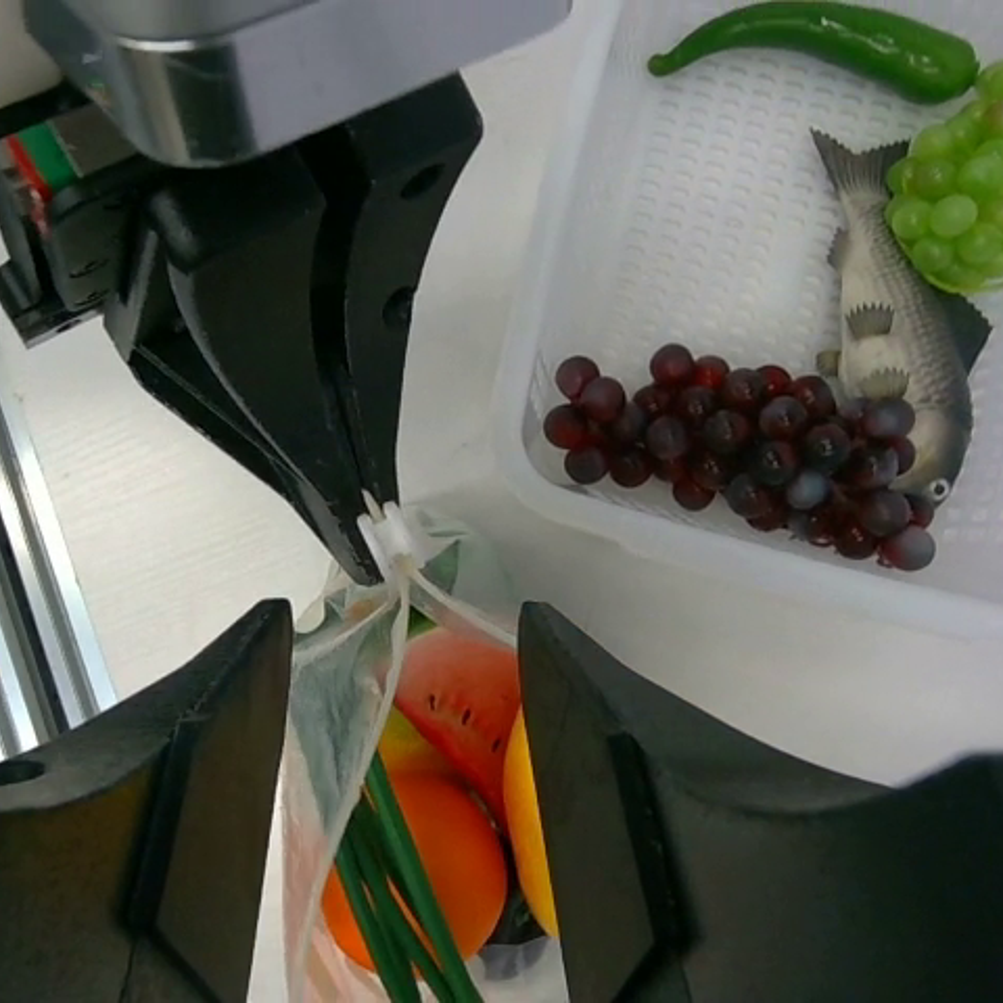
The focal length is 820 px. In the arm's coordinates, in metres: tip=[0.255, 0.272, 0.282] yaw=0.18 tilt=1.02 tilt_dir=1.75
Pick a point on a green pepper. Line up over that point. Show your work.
Green pepper: pixel (926, 63)
Spot straight below the gripper: (405, 619)
Offset right in the picture ≈ 0.265 m
Offset up in the picture ≈ 0.280 m
Picture right, in the arm's axes = (cos(yaw), sin(yaw)) = (cos(0.18), sin(0.18)) = (0.984, 0.179)
Picture up, in the arm's axes = (-sin(yaw), cos(yaw)) = (-0.179, 0.984)
Move = offset right · picture right + offset up · picture up = 0.265 · (0.984, 0.179) + 0.280 · (-0.179, 0.984) = (0.211, 0.323) m
Target = tip + move = (0.255, 0.272) + (0.211, 0.323) = (0.466, 0.595) m
Length of the move = √(0.211² + 0.323²) = 0.386 m
Lined up before moving (within 0.02 m)? 0.386 ≥ 0.02, so no
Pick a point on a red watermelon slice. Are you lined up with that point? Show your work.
Red watermelon slice: pixel (456, 680)
Spot straight below the gripper: (405, 619)
Offset right in the picture ≈ 0.016 m
Offset up in the picture ≈ -0.021 m
Picture right, in the arm's axes = (cos(yaw), sin(yaw)) = (cos(0.18), sin(0.18)) = (0.984, 0.179)
Picture up, in the arm's axes = (-sin(yaw), cos(yaw)) = (-0.179, 0.984)
Move = offset right · picture right + offset up · picture up = 0.016 · (0.984, 0.179) + (-0.021) · (-0.179, 0.984) = (0.020, -0.018) m
Target = tip + move = (0.255, 0.272) + (0.020, -0.018) = (0.275, 0.254) m
Length of the move = √(0.020² + (-0.018)²) = 0.027 m
Lined up (within 0.02 m)? 0.027 ≥ 0.02, so no
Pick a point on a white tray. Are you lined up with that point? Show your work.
White tray: pixel (688, 214)
Spot straight below the gripper: (405, 619)
Offset right in the picture ≈ 0.149 m
Offset up in the picture ≈ 0.216 m
Picture right, in the arm's axes = (cos(yaw), sin(yaw)) = (cos(0.18), sin(0.18)) = (0.984, 0.179)
Picture up, in the arm's axes = (-sin(yaw), cos(yaw)) = (-0.179, 0.984)
Move = offset right · picture right + offset up · picture up = 0.149 · (0.984, 0.179) + 0.216 · (-0.179, 0.984) = (0.108, 0.239) m
Target = tip + move = (0.255, 0.272) + (0.108, 0.239) = (0.363, 0.511) m
Length of the move = √(0.108² + 0.239²) = 0.262 m
Lined up (within 0.02 m)? 0.262 ≥ 0.02, so no
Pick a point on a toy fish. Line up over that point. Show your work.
Toy fish: pixel (912, 339)
Spot straight below the gripper: (405, 619)
Offset right in the picture ≈ 0.238 m
Offset up in the picture ≈ 0.130 m
Picture right, in the arm's axes = (cos(yaw), sin(yaw)) = (cos(0.18), sin(0.18)) = (0.984, 0.179)
Picture up, in the arm's axes = (-sin(yaw), cos(yaw)) = (-0.179, 0.984)
Move = offset right · picture right + offset up · picture up = 0.238 · (0.984, 0.179) + 0.130 · (-0.179, 0.984) = (0.211, 0.171) m
Target = tip + move = (0.255, 0.272) + (0.211, 0.171) = (0.466, 0.443) m
Length of the move = √(0.211² + 0.171²) = 0.272 m
Lined up before moving (within 0.02 m)? 0.272 ≥ 0.02, so no
